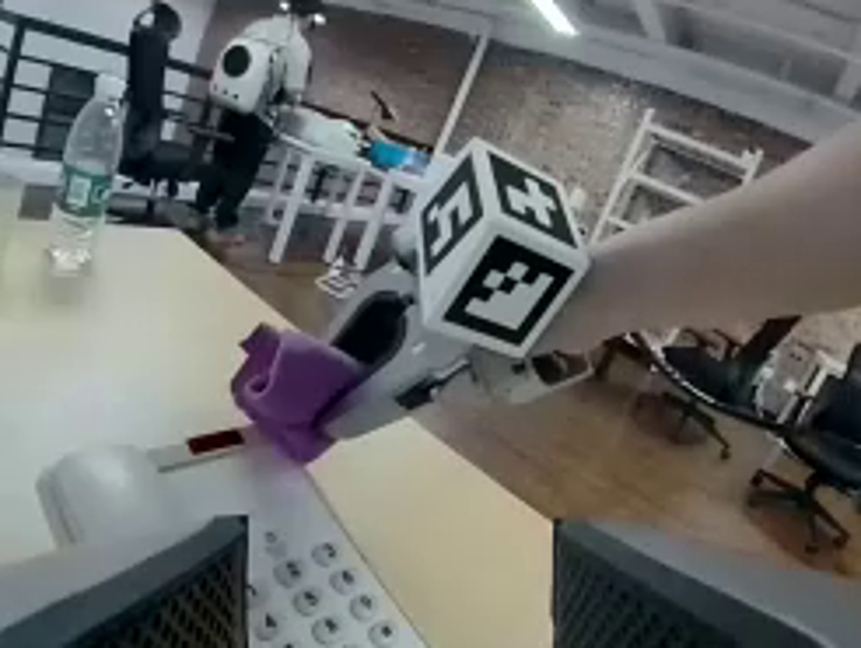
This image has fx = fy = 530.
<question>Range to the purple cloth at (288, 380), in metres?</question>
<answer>0.306 metres</answer>
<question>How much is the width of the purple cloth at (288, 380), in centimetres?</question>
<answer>6.0 centimetres</answer>
